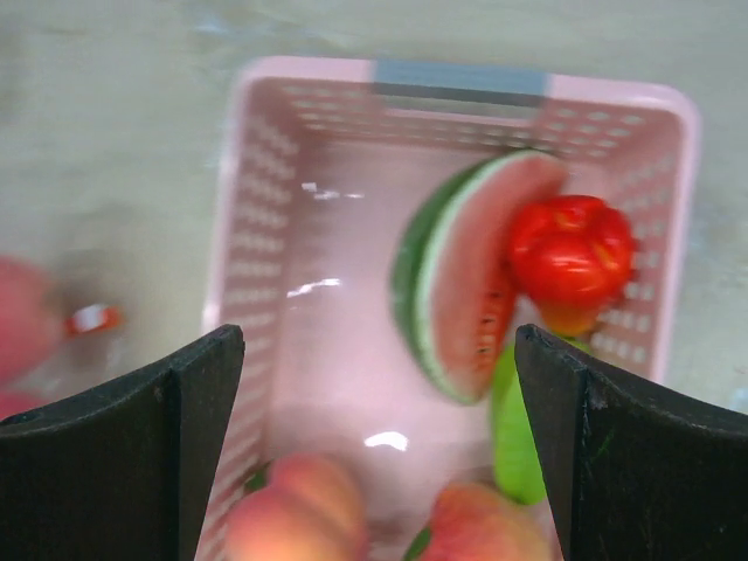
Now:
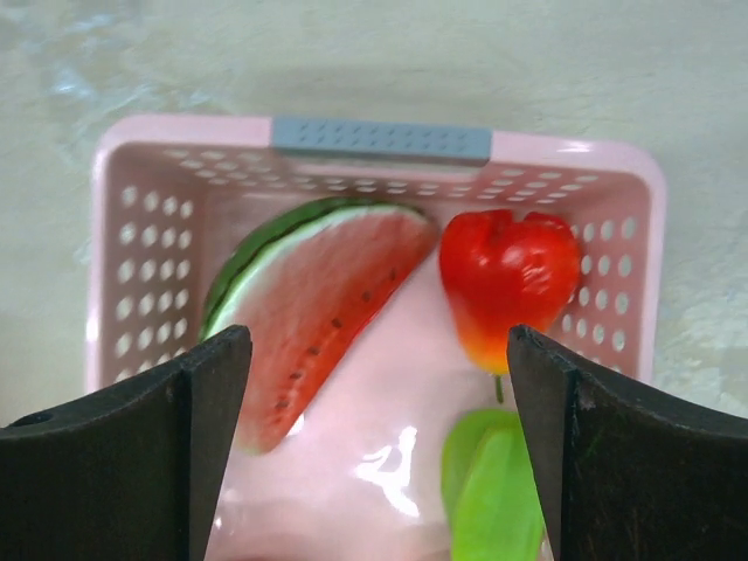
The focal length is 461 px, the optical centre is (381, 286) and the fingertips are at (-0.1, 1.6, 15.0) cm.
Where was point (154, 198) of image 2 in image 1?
[272, 131]
